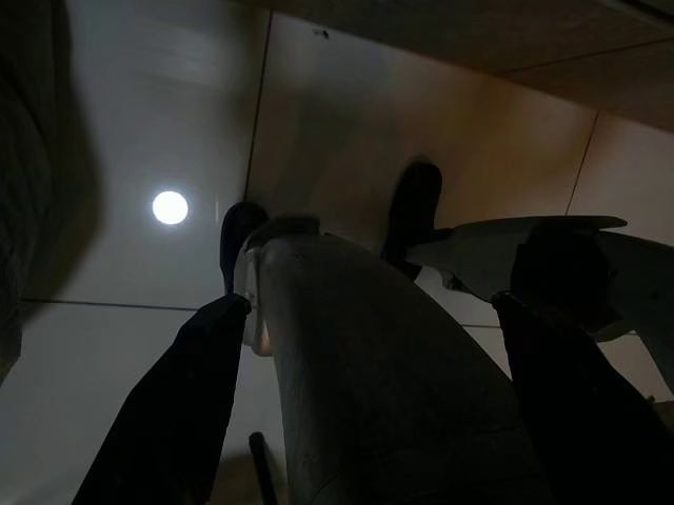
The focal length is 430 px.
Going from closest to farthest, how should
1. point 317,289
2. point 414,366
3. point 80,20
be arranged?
1. point 414,366
2. point 317,289
3. point 80,20

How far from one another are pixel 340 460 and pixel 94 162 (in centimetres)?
51.0

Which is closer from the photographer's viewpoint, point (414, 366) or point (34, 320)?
point (414, 366)

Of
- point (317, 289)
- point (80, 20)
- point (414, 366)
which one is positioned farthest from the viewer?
point (80, 20)

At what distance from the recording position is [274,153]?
56.0cm

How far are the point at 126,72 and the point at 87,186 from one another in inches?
5.48

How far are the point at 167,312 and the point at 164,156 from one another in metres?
0.21

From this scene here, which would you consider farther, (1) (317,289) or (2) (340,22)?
(2) (340,22)

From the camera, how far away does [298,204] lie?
58.8cm

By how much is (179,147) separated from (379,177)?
0.27 m

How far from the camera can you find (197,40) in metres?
0.50

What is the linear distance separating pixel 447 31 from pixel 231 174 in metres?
0.30

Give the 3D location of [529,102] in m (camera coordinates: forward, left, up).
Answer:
(0.656, -0.288, 0.228)

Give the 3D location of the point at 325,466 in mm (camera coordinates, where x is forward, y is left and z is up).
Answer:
(103, 4, -52)

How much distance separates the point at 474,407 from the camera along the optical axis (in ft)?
0.36

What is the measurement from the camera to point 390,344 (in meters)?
0.13

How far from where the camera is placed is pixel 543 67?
523 mm

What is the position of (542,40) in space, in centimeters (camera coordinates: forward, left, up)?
(44.5, -21.0, 22.0)

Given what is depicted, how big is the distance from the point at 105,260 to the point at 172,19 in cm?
29.5

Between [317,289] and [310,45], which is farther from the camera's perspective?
[310,45]

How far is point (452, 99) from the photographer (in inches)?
24.23

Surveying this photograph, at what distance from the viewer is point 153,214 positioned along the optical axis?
535 millimetres

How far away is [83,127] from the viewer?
1.583 ft
